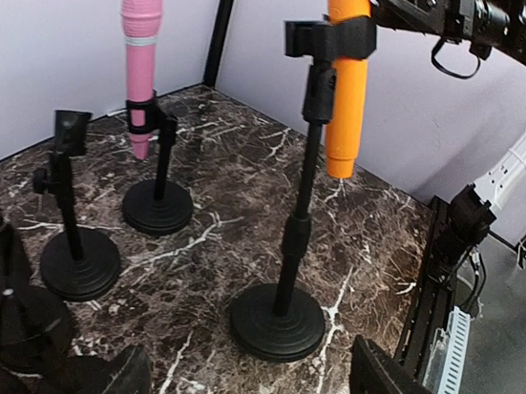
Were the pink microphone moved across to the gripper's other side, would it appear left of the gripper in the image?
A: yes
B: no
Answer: B
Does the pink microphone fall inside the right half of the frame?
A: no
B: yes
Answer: A
